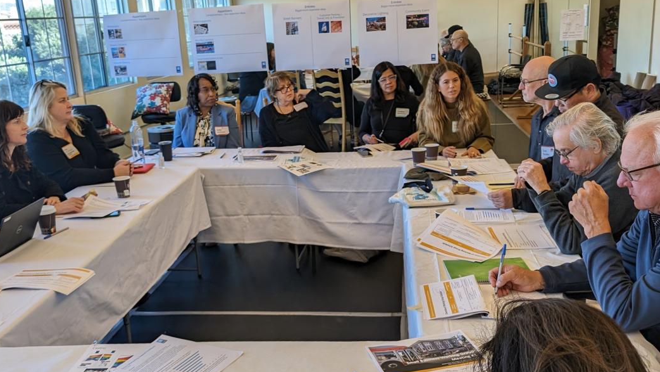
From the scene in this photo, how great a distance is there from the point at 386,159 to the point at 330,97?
1.65 meters

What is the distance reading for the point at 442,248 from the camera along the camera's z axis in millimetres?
2183

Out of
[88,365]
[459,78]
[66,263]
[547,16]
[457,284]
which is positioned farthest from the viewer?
[547,16]

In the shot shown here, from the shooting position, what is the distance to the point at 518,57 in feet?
18.8

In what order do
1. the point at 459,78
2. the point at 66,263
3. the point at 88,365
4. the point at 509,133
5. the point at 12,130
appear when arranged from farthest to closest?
the point at 509,133 → the point at 459,78 → the point at 12,130 → the point at 66,263 → the point at 88,365

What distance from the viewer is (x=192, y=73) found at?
583cm

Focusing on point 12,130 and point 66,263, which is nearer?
point 66,263

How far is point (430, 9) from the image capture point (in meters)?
4.97

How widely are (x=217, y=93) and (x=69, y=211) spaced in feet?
8.18

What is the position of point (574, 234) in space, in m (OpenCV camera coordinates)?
(0.82, 0.16, 2.02)

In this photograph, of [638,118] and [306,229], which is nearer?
[638,118]

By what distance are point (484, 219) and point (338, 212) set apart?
1525 mm

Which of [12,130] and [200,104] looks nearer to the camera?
[12,130]

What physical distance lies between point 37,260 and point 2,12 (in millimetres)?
4073

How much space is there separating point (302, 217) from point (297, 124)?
80 cm

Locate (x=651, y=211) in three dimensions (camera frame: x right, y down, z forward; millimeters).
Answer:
(791, 62, 1477)

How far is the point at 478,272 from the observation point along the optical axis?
1937 mm

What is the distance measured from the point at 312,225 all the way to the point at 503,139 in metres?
3.33

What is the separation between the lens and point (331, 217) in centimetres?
391

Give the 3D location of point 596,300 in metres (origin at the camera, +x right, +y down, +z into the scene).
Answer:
(0.74, 0.32, 1.66)

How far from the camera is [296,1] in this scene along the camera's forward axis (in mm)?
5269

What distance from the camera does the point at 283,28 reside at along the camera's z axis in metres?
5.12

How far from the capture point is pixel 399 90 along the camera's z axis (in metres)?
4.54
